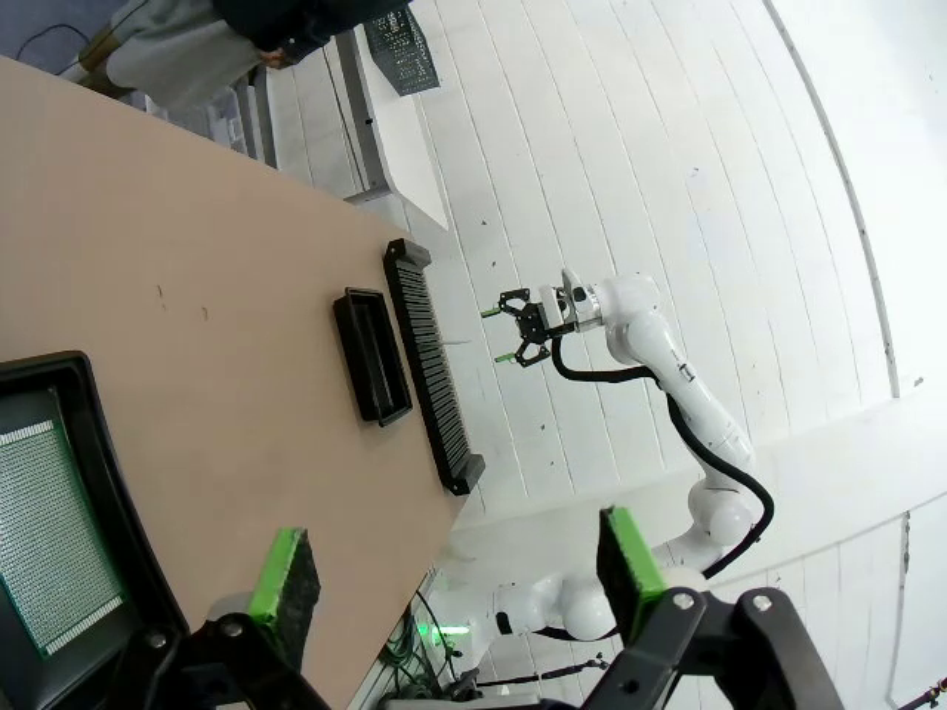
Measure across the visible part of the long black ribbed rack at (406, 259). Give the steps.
Actual span ≈ 47.7 cm
Edge pixels: (401, 240), (467, 493)
Apparent span = √((467 - 401)² + (493 - 240)²) = 261 px
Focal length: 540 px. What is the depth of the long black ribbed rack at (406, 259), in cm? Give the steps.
Distance from the camera = focal length × actual span / apparent span = 540 × 47.7 / 261 = 98.7 cm
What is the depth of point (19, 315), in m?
0.232
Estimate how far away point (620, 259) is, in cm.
204.4
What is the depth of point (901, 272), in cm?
178.9
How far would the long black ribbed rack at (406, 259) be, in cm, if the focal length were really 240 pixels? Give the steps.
Distance from the camera = focal length × actual span / apparent span = 240 × 47.7 / 261 = 43.9 cm
